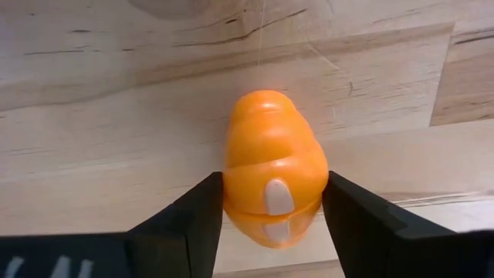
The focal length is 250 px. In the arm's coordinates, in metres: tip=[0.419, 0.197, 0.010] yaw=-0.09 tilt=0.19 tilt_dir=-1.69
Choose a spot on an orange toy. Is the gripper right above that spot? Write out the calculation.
Orange toy: at (275, 173)
Where the gripper would land: (276, 182)
Gap right in the image ~ -0.003 m
Gap up in the image ~ 0.018 m
Image right, in the arm's axes = (cos(yaw), sin(yaw)) = (cos(-0.09), sin(-0.09)) = (0.996, -0.090)
Image up, in the arm's axes = (-sin(yaw), cos(yaw)) = (0.090, 0.996)
Move = gap right * image right + gap up * image up = -0.003 * (0.996, -0.090) + 0.018 * (0.090, 0.996) = (-0.001, 0.018) m
Goal = tip + move = (0.419, 0.197) + (-0.001, 0.018) = (0.418, 0.215) m
Distance to move = sqrt((-0.001)**2 + 0.018**2) = 0.018 m
Lined up (within 0.02 m)? 0.018 < 0.02, so yes
